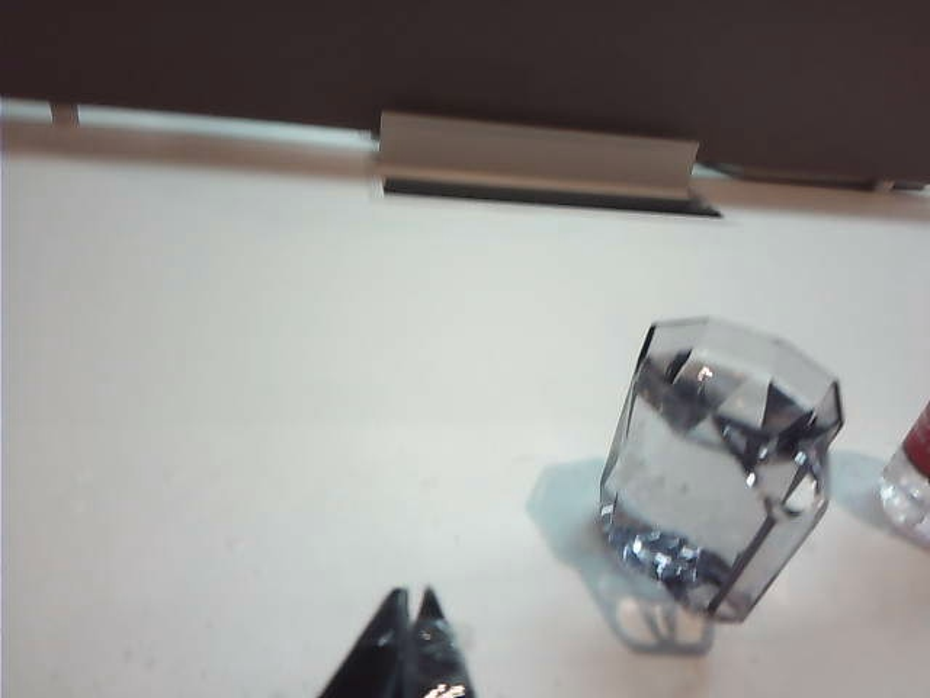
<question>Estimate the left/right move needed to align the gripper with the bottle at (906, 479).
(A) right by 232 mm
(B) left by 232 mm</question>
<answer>(A) right by 232 mm</answer>
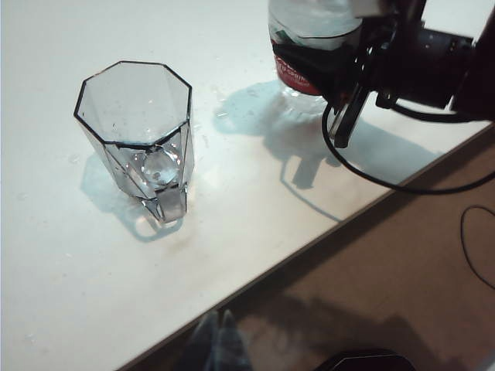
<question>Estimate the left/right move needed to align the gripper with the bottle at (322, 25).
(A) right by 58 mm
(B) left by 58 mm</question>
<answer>(A) right by 58 mm</answer>
